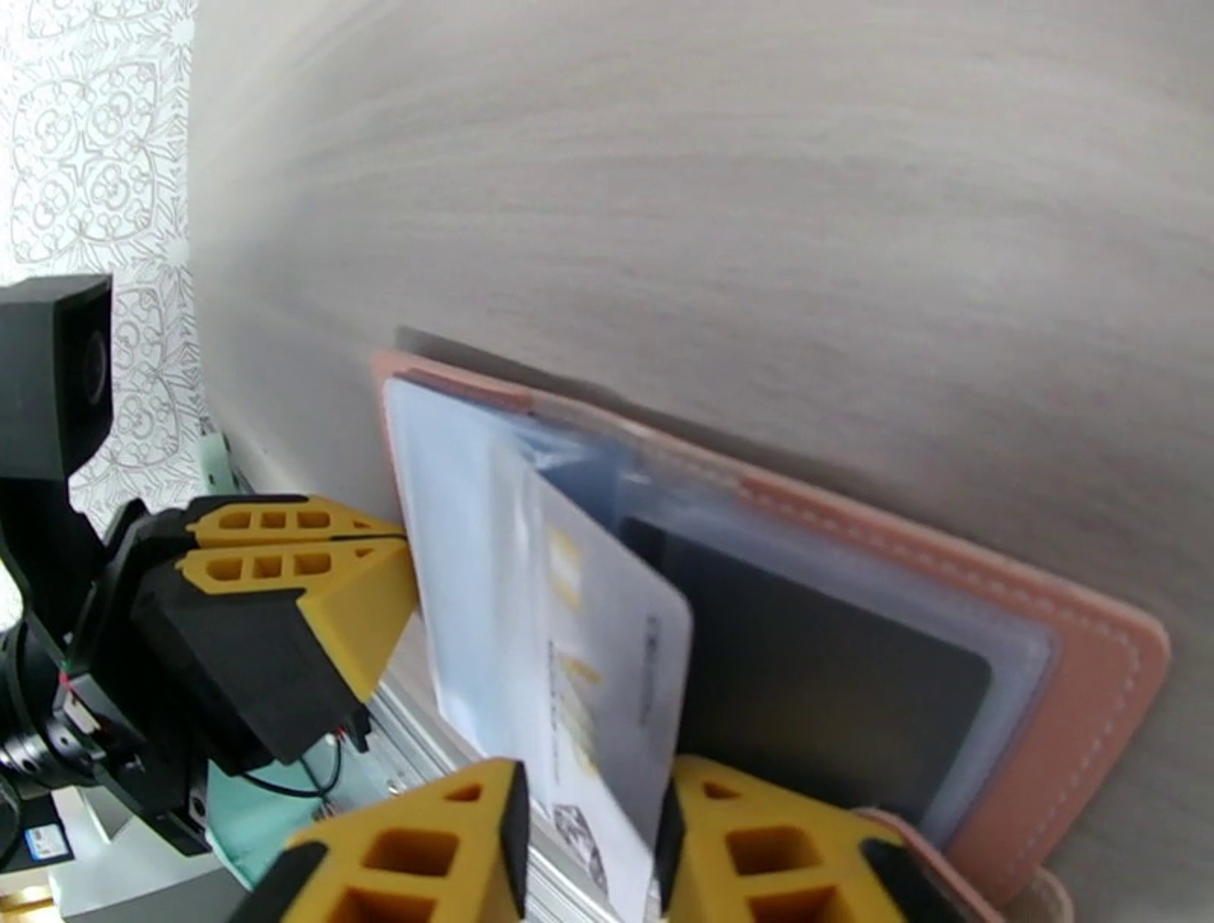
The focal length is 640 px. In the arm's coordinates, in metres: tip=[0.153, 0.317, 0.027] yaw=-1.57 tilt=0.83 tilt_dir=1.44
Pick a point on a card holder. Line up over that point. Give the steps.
Card holder: at (1102, 677)
Spot straight below the gripper: (621, 786)
Offset right in the image: about 0.056 m
Offset up in the image: about 0.040 m
Image right, in the arm's axes = (cos(yaw), sin(yaw)) = (cos(-1.57), sin(-1.57)) = (0.001, -1.000)
Image up, in the arm's axes = (-sin(yaw), cos(yaw)) = (1.000, 0.001)
Move = offset right * image right + offset up * image up = 0.056 * (0.001, -1.000) + 0.040 * (1.000, 0.001) = (0.040, -0.056) m
New position = tip + move = (0.153, 0.317) + (0.040, -0.056) = (0.193, 0.261) m
Length of the move = sqrt(0.040^2 + (-0.056)^2) = 0.069 m
Lined up already (within 0.02 m)? 0.069 >= 0.02, so no
